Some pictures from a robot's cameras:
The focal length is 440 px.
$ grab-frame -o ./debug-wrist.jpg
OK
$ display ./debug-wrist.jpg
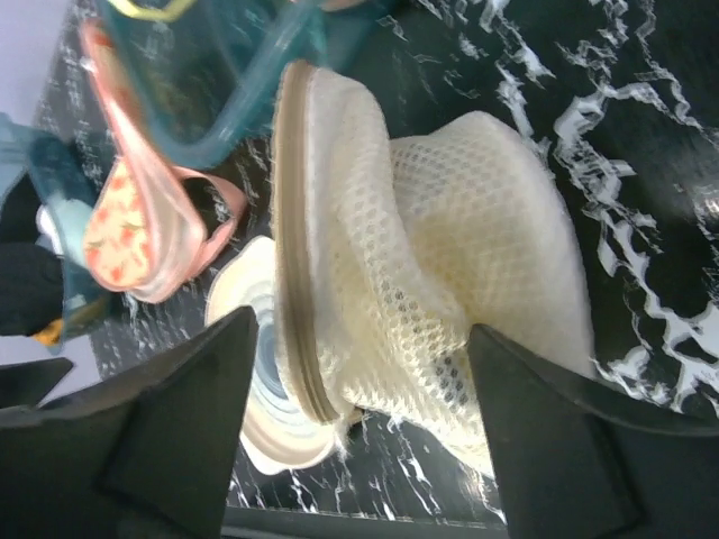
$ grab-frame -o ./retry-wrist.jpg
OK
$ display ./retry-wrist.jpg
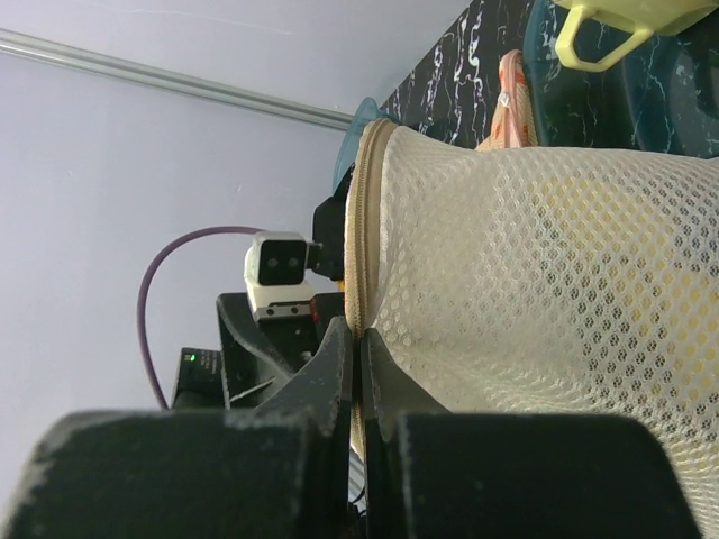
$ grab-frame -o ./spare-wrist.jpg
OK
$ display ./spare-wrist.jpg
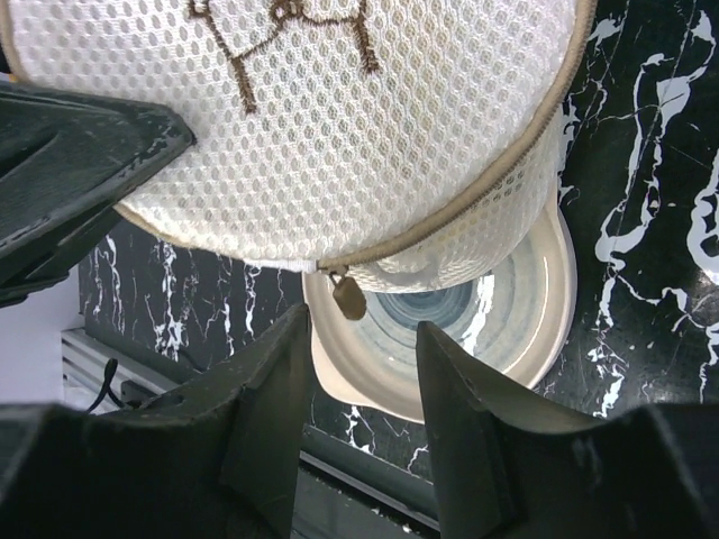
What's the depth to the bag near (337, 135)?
5.0 inches
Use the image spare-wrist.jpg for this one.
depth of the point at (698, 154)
8.0 inches
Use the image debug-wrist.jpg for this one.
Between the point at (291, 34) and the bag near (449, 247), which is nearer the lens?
The bag near (449, 247)
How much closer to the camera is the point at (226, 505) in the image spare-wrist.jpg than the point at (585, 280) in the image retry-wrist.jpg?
3.3 inches
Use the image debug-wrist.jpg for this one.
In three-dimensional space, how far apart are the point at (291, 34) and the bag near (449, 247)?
5.3 inches
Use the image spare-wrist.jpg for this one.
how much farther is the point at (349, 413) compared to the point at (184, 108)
8.6 inches
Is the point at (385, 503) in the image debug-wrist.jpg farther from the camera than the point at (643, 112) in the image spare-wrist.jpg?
Yep
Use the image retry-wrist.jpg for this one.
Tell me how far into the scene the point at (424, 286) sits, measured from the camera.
5.8 inches
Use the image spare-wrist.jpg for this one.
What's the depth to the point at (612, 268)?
9.0 inches
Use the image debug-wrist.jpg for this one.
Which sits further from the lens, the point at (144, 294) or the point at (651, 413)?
The point at (144, 294)
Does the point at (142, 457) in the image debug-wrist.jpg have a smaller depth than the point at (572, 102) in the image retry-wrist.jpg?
Yep
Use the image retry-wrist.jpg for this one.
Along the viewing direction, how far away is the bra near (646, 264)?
5.9 inches
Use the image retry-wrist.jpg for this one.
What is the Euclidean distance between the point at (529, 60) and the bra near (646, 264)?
11.7 inches
